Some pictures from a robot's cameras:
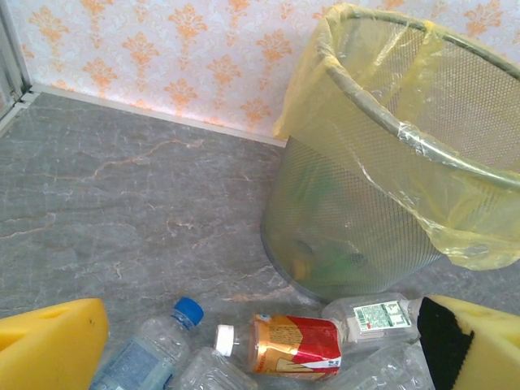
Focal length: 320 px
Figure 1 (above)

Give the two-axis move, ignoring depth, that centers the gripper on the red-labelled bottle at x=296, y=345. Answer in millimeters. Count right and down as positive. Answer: 38, 209
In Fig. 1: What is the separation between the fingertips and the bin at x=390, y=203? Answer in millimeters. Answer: 188
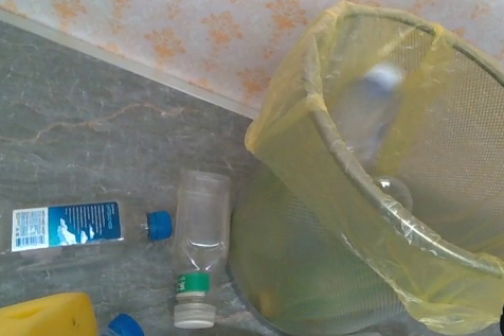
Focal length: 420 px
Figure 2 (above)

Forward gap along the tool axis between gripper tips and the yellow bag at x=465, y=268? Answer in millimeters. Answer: 130
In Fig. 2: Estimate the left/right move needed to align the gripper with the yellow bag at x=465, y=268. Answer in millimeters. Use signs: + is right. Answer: 103
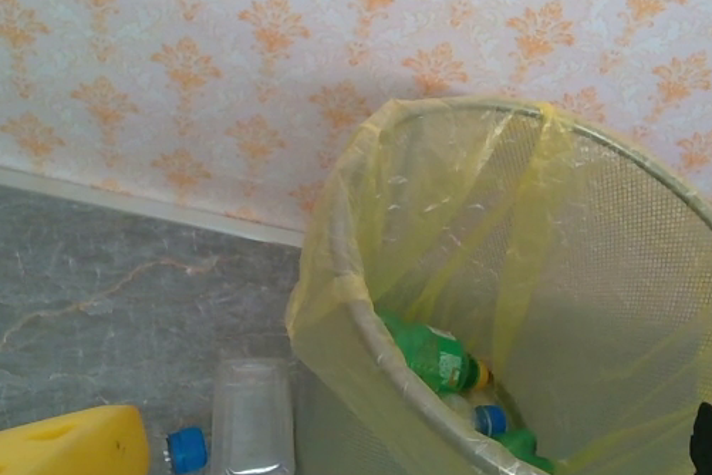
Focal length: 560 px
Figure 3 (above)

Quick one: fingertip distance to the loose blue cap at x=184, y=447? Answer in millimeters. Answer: 368
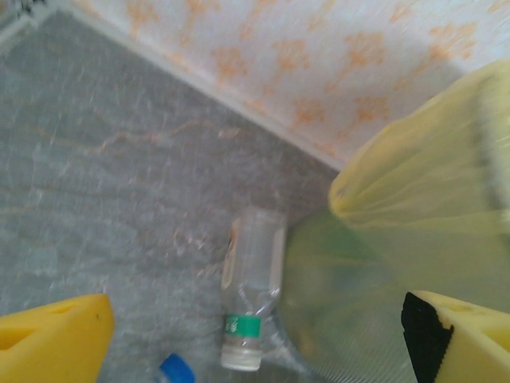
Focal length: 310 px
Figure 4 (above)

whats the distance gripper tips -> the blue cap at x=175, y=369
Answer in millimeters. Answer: 225
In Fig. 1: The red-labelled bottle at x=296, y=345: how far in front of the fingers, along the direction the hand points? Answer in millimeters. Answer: 158
